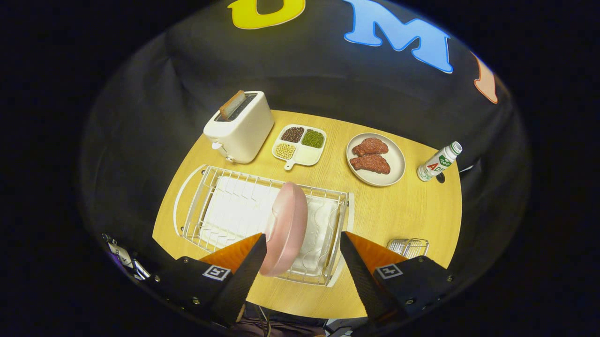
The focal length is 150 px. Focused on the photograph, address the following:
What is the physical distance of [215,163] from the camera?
0.463 meters

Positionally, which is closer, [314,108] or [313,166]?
[313,166]

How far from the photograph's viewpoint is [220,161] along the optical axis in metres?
0.466

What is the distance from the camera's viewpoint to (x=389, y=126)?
493 mm

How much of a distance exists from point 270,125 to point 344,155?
27.4 centimetres

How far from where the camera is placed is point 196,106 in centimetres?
64.7

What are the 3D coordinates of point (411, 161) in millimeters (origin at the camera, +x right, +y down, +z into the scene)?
(368, -53, 433)

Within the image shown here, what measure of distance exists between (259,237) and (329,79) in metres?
0.510

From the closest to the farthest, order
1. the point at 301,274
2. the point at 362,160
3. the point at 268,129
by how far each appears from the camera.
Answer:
the point at 301,274 < the point at 362,160 < the point at 268,129

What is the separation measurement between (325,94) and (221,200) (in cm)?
51.5

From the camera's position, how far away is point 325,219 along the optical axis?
1.170 ft

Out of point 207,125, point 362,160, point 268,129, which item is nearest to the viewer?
point 207,125

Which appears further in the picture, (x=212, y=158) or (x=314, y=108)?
(x=314, y=108)

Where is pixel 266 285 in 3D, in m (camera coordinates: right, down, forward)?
(-0.098, 0.330, 0.286)

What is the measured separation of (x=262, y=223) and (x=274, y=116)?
1.490 feet

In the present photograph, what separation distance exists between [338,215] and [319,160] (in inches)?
7.45

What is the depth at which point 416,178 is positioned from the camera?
1.322ft

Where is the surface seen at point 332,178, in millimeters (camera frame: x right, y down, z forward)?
(79, 13, 423)

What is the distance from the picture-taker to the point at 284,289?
0.281 meters

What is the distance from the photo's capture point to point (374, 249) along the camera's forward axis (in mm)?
100

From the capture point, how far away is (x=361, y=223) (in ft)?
1.184

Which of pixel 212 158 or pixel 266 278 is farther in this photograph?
pixel 212 158

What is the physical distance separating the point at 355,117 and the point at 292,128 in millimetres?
240
